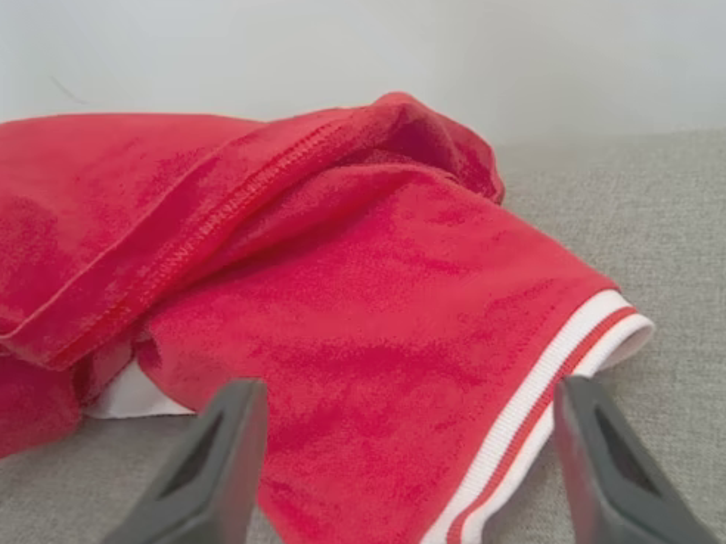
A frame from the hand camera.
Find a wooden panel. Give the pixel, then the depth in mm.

No wooden panel in view, so I can't say.

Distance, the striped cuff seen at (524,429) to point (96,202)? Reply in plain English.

The distance separating the striped cuff seen at (524,429) and point (96,202) is roughly 126 millimeters.

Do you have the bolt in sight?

nope

